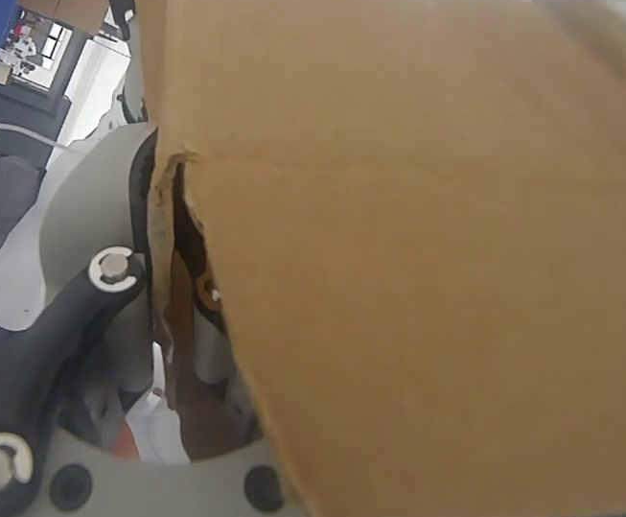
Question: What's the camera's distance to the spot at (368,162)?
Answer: Around 8.5 centimeters

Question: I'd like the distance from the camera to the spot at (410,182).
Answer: Around 8.6 centimeters

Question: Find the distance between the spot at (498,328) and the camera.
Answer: Around 8.0 centimeters

